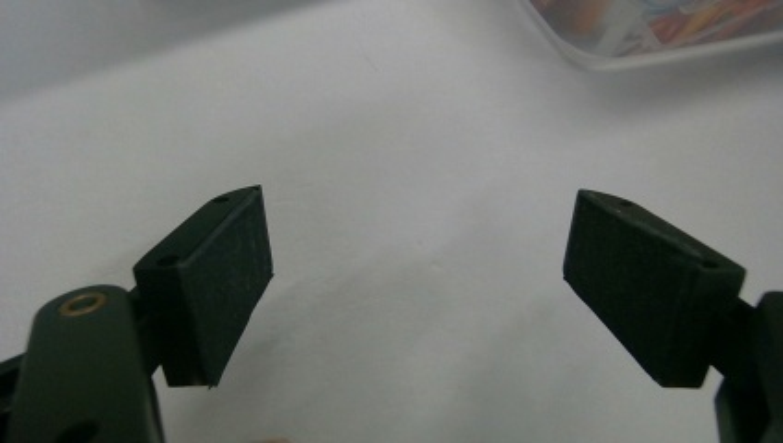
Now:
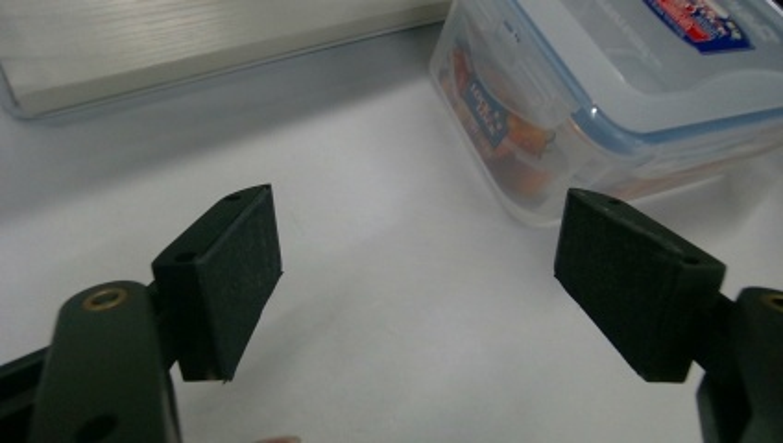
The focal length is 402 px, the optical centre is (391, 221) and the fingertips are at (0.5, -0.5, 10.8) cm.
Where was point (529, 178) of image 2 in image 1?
[586, 9]
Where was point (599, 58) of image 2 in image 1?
out of view
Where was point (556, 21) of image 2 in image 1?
out of view
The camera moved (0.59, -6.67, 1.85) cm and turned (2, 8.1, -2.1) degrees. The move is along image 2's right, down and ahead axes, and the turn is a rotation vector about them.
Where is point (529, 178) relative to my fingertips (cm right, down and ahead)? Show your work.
In image 1: (586, 9)
Lens distortion: small
Without the rotation = (586, 9) rotated by (-2, -8.1, 2.1) degrees = (524, 44)
Parallax in y = 44 - 178 = -134 px
Pixels from centre = 44 - 221 = -177 px
Depth = (focal length × move down - pixels from centre × move ahead) / parallax = (402 × (-6.67) - (-177) × 1.85) / (-134) = (-2681.34 - (-327.45)) / (-134) = -2353.89 / (-134) = 17.6 cm
Right of the camera = (x - centre x) × depth / focal length = (529 - 391) × 17.6 / 402 = 6.0 cm
Down from the camera = (y - centre y) × depth / focal length = (178 - 221) × 17.6 / 402 = -1.9 cm
Offset = (right, down, depth) - fingertips = (6.0, -1.9, 17.6) - (0.5, -0.5, 10.8) = (5.5, -1.4, 6.8) cm
Would the fingertips close on that exact spot? no
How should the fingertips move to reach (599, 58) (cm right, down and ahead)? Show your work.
In image 1: out of view, so can't triangulate
Depth by eye ≈ 14.7 cm
Right of the camera ≈ 7.7 cm
Down from the camera ≈ -6.1 cm
Offset = (right, down, depth) - fingertips = (7.7, -6.1, 14.7) - (0.5, -0.5, 10.8) = (7.2, -5.6, 3.9) cm
Would the fingertips close on that exact spot? no
